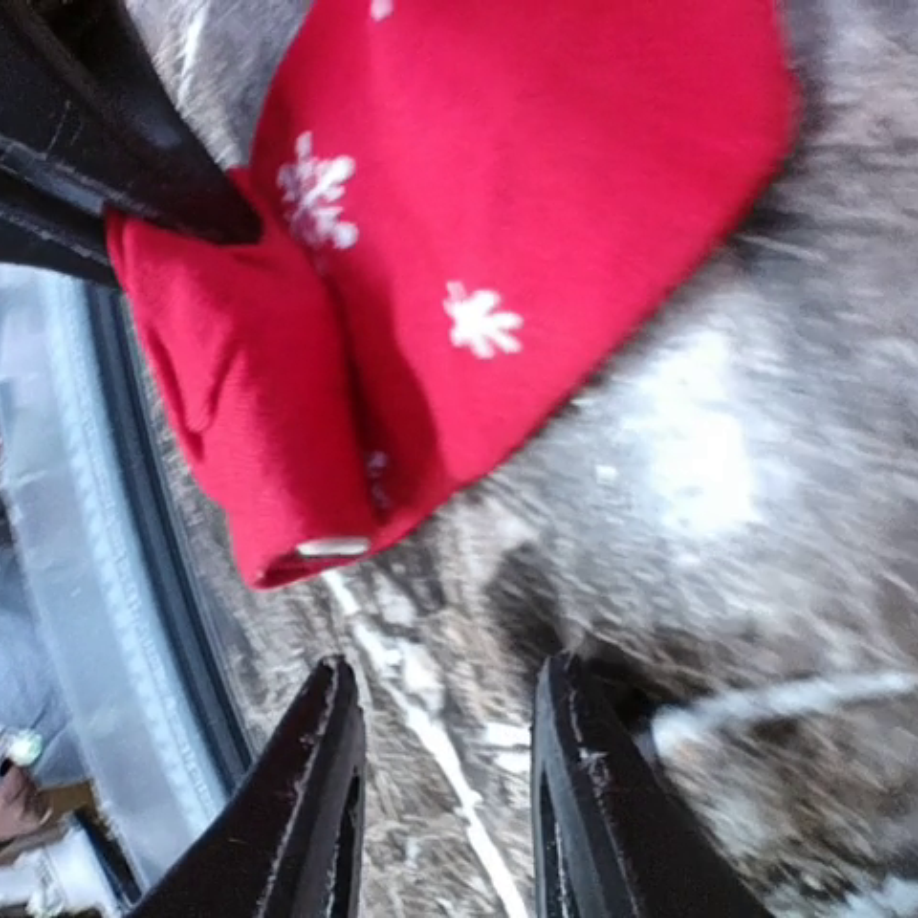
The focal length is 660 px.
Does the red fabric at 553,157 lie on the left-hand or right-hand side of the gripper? It's right for the red fabric at 553,157.
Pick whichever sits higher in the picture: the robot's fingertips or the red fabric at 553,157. The red fabric at 553,157 is higher in the picture.
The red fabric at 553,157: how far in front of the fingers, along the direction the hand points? Approximately 0.027 m.
